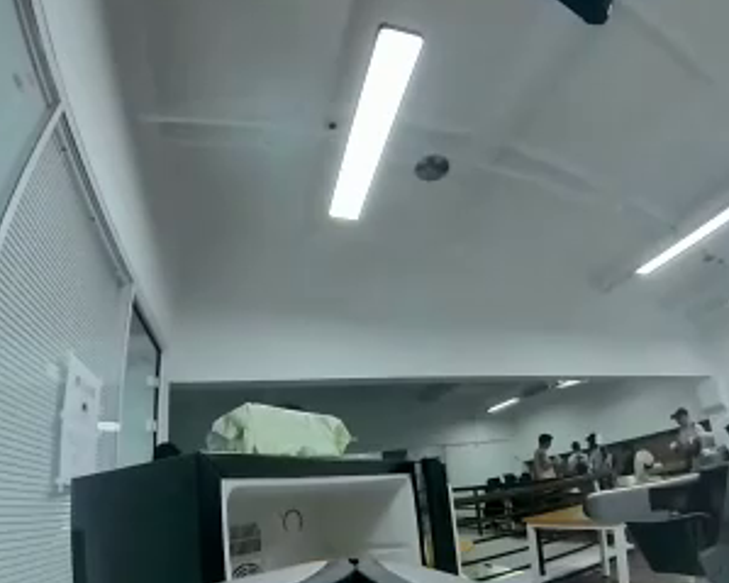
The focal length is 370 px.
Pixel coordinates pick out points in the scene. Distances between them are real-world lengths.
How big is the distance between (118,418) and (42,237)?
96.2 cm

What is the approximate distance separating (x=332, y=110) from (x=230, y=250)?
1541 millimetres

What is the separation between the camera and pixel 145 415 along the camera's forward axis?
216.0cm

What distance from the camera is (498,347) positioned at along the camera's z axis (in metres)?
3.719

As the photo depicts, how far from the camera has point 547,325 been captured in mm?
4061

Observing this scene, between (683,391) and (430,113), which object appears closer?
(430,113)

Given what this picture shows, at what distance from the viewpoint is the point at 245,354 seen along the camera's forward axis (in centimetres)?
295.6

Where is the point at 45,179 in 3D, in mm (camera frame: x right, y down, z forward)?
(-1030, -429, 1004)

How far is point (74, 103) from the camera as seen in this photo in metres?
1.133

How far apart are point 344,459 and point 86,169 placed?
4.982 ft

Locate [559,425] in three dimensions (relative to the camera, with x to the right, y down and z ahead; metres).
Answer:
(2.643, 1.683, 4.404)

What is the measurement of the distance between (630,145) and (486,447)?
11.793 ft

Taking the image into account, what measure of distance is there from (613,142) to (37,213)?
156.21 inches

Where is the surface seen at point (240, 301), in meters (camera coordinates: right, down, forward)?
(-1.090, 0.062, 3.177)

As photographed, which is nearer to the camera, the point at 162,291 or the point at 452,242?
the point at 162,291

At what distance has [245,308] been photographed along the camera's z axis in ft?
10.354

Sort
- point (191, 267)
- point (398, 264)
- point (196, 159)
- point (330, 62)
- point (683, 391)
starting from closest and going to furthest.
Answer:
point (330, 62)
point (196, 159)
point (191, 267)
point (398, 264)
point (683, 391)

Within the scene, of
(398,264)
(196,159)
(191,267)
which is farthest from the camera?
(398,264)

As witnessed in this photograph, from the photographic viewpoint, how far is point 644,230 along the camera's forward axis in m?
3.952

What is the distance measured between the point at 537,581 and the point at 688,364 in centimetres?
459.8

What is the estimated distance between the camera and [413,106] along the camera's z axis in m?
2.697

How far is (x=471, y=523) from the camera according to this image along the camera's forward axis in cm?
343.0

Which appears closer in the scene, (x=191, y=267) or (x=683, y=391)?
(x=191, y=267)
